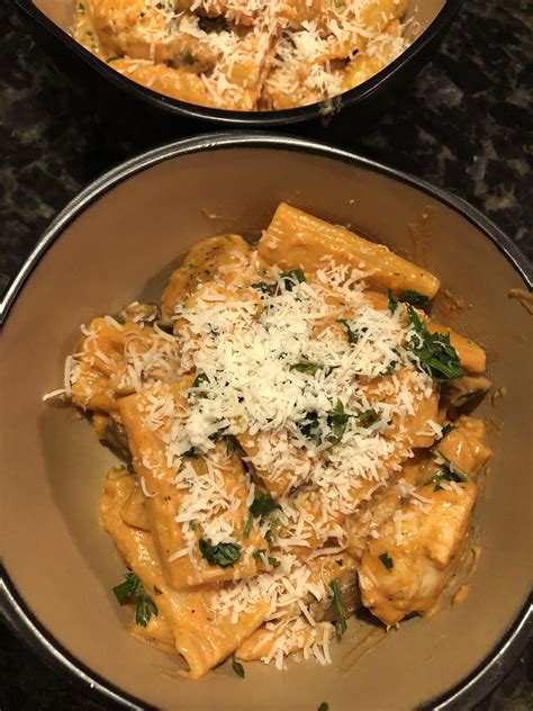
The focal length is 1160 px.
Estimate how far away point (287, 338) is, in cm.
32.6
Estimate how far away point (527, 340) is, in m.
0.336
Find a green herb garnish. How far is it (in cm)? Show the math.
Location: (433, 351)
Edge pixels: (407, 304), (452, 378)
Size in pixels = √((452 - 407)² + (378 - 304)²) = 87 px
True size ≈ 2.5 cm
Depth = focal length · true size / size in pixels = 1160 · 2.5 / 87 = 33.3 cm
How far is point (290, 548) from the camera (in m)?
0.329
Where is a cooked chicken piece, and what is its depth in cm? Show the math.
Location: (416, 552)
Edge pixels: (376, 615), (467, 482)
Size in pixels = √((467 - 376)² + (615 - 482)²) = 161 px
True size ≈ 4.6 cm
Depth = focal length · true size / size in pixels = 1160 · 4.6 / 161 = 33.1 cm
